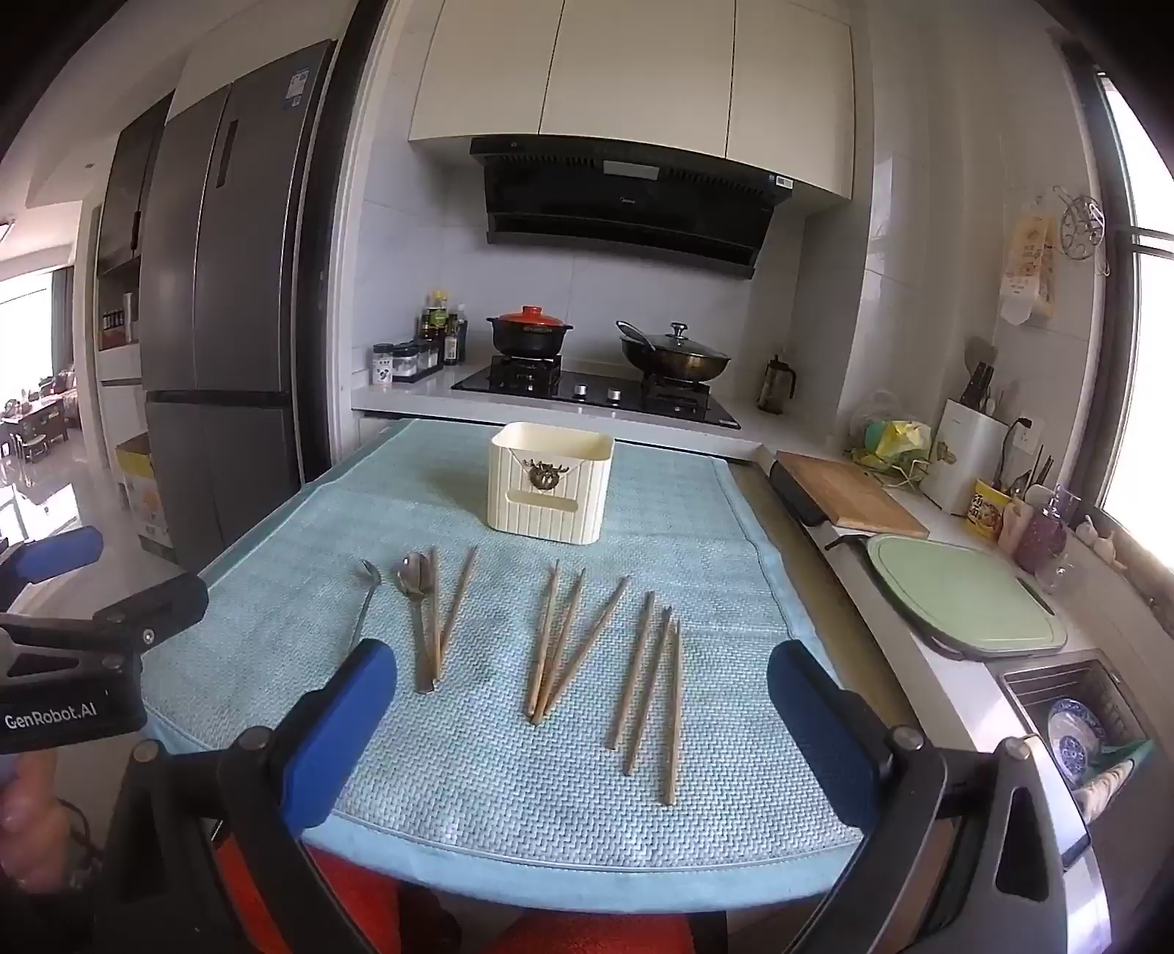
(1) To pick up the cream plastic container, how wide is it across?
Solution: 15.8 centimeters
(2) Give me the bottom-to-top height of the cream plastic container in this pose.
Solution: 12.5 centimeters
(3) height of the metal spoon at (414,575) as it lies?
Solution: 2.2 centimeters
